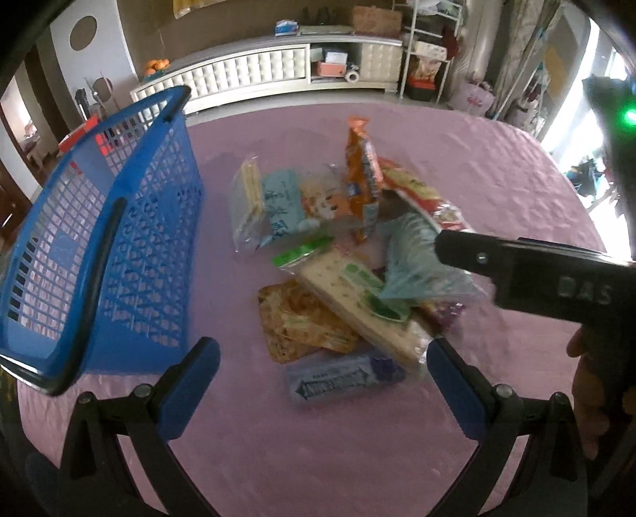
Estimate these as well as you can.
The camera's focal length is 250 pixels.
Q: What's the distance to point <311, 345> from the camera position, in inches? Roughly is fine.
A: 7 inches
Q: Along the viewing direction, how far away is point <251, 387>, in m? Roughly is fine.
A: 0.16 metres
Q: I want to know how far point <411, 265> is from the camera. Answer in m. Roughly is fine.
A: 0.16 metres
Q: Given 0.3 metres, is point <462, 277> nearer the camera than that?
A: yes
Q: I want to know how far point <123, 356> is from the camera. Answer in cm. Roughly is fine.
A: 9 centimetres
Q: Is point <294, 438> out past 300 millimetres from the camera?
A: no
